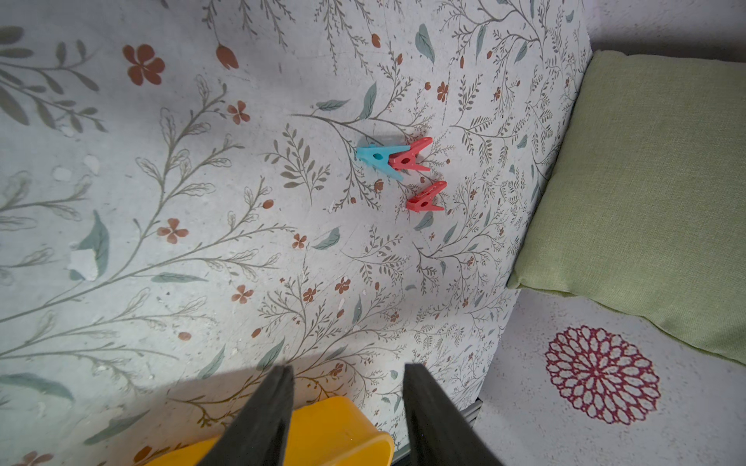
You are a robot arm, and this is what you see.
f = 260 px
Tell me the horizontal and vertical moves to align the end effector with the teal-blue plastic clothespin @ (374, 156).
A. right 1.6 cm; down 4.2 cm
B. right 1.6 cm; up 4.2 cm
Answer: B.
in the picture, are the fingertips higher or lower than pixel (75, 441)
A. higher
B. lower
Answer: A.
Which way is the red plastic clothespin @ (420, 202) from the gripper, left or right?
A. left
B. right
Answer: B.
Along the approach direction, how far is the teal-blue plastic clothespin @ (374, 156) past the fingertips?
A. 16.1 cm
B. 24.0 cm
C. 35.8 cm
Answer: A.
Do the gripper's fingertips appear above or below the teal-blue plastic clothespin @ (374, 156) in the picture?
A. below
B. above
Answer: A.
